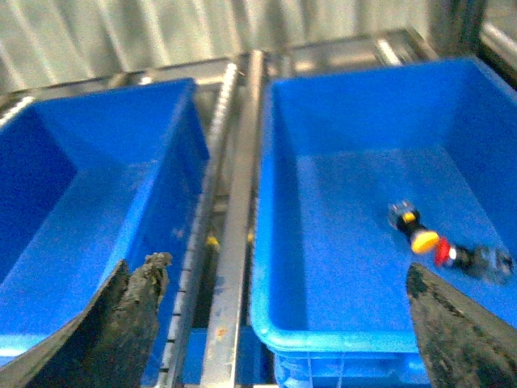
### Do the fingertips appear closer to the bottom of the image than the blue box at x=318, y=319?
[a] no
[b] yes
[a] no

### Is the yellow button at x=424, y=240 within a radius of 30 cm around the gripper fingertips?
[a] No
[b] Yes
[a] No

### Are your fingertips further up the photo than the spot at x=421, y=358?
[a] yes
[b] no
[a] yes

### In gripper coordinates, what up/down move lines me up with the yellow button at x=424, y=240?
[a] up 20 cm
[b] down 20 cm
[b] down 20 cm

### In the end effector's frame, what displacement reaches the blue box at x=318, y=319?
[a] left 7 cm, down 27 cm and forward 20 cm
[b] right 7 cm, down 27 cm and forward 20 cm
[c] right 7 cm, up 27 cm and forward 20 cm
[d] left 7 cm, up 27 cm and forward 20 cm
[b] right 7 cm, down 27 cm and forward 20 cm

